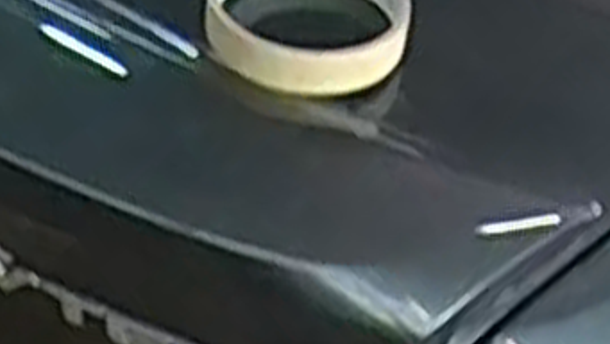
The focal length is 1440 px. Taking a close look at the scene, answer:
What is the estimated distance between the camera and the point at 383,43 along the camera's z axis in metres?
0.57

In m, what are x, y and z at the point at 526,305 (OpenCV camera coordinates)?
(0.082, 0.049, 0.526)

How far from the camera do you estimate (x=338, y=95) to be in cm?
57.0

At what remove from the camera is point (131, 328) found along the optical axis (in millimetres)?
557

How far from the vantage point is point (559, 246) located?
1.756 feet

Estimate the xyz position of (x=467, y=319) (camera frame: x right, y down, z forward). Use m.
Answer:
(0.058, 0.053, 0.515)

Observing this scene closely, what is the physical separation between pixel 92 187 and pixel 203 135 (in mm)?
46

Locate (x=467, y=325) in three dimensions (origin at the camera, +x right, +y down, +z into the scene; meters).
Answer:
(0.059, 0.055, 0.516)

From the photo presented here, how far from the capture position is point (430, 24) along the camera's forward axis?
70.99 inches

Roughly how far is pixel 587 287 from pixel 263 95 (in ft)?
0.47

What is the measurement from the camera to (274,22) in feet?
2.03

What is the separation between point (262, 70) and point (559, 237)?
13.2cm

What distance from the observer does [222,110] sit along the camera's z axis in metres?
0.55

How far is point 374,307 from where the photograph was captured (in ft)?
1.65

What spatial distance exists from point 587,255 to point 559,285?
0.67 inches

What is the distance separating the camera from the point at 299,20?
2.039ft
